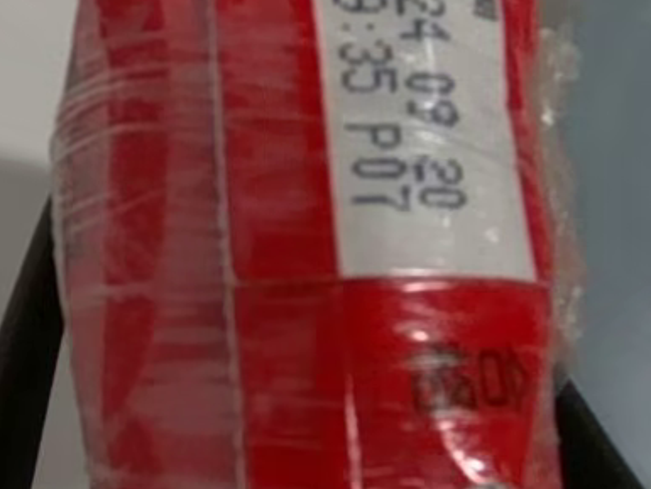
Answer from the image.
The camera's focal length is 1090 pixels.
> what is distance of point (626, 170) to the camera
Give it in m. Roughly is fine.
0.19 m.
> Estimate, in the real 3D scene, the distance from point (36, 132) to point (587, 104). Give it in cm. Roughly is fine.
9 cm.
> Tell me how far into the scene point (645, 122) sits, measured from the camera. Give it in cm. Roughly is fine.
20 cm.
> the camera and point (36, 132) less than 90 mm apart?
Nope.
